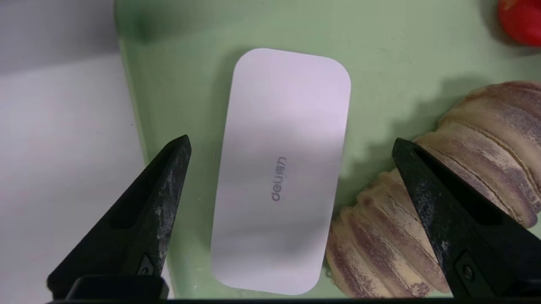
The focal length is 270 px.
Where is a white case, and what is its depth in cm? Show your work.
Position in the image: (274, 236)
Edges: (220, 163), (337, 180)
Size in the image = √((337 - 220)² + (180 - 163)²) = 118 px
Actual size ≈ 6.2 cm
Distance = focal length · actual size / size in the image = 270 · 6.2 / 118 = 14.2 cm
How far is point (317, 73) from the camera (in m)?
0.141
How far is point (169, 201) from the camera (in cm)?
9.6
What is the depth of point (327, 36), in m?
0.162
